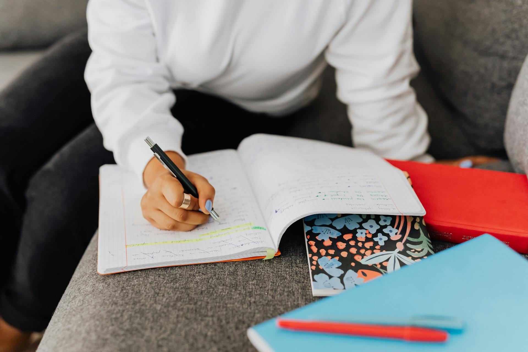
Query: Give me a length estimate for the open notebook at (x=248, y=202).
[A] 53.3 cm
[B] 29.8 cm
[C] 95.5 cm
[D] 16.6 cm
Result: [B]
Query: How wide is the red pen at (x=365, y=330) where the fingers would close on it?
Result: 0.9 cm
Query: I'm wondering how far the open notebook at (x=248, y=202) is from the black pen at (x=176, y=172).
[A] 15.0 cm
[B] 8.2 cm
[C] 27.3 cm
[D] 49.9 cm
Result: [B]
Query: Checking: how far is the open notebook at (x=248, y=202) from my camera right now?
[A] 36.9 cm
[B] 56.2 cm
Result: [B]
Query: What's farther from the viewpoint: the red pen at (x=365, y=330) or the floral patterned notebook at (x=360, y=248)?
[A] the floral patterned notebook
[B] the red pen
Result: [A]
